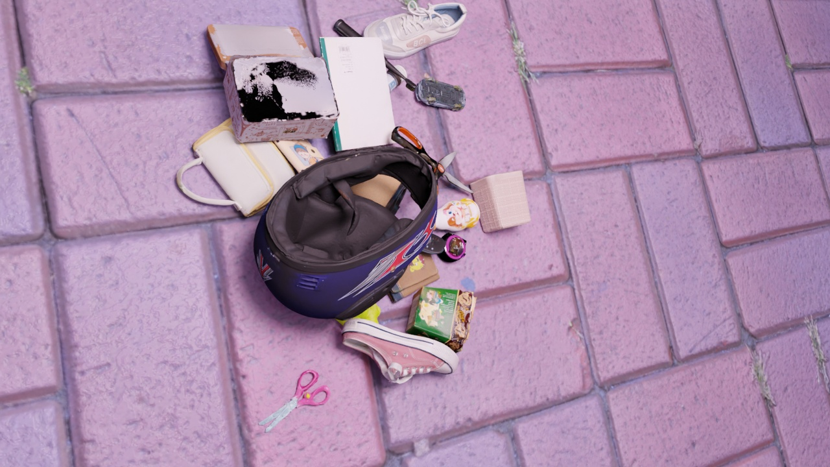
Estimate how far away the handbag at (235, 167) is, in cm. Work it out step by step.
Edges: (194, 142), (277, 191)
Real size ≈ 17.2 cm
Apparent size = √((277 − 194)² + (191 − 142)²) = 96 px
Focal length ≈ 600 px
Distance = focal length × real size / apparent size = 600 × 17.2 / 96 = 107.5 cm
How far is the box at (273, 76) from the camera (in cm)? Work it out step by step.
Edges: (208, 25), (326, 136)
Real size ≈ 29.0 cm
Apparent size = √((326 − 208)² + (136 − 25)²) = 162 px
Distance = focal length × real size / apparent size = 600 × 29.0 / 162 = 107.4 cm
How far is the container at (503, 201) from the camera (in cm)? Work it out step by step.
Edges: (495, 174), (507, 228)
Real size ≈ 11.7 cm
Apparent size = √((507 − 495)² + (228 − 174)²) = 55 px
Distance = focal length × real size / apparent size = 600 × 11.7 / 55 = 127.6 cm
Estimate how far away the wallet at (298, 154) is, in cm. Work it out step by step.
Edges: (276, 141), (300, 172)
Real size ≈ 7.2 cm
Apparent size = √((300 − 276)² + (172 − 141)²) = 39 px
Distance = focal length × real size / apparent size = 600 × 7.2 / 39 = 110.8 cm
